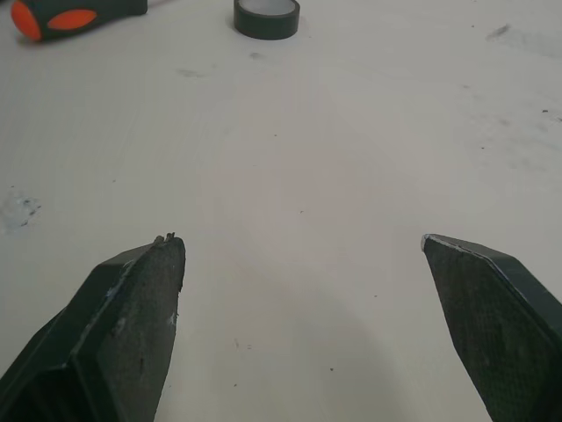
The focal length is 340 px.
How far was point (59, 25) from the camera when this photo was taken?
234mm

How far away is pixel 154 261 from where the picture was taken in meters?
0.079

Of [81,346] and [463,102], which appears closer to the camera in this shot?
[81,346]

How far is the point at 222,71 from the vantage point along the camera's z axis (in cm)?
23.1

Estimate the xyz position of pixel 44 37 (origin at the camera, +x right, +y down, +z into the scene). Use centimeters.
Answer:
(-16.2, -12.0, 23.2)

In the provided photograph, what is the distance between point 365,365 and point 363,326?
0.014 m

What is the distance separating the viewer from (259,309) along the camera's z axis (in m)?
0.125

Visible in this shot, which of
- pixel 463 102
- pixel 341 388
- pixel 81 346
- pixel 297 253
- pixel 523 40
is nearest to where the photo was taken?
pixel 81 346

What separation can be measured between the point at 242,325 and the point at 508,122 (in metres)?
0.210

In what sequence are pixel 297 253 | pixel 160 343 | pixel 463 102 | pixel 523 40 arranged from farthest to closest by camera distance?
pixel 523 40 → pixel 463 102 → pixel 297 253 → pixel 160 343

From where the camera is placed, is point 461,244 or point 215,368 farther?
point 215,368

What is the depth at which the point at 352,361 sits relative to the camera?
11.3 centimetres

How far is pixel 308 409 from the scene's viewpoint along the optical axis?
105mm

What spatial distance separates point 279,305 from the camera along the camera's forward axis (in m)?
0.127

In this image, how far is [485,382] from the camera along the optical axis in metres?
0.071

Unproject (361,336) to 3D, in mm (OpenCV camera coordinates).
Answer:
(28, 43, 118)

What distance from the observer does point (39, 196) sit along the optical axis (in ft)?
0.510

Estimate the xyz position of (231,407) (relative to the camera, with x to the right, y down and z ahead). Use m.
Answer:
(-0.015, 0.059, 0.104)

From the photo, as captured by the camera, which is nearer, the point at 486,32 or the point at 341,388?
the point at 341,388

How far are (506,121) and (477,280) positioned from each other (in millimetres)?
191

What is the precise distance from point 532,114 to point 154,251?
0.255 m

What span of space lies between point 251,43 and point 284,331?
0.717 ft
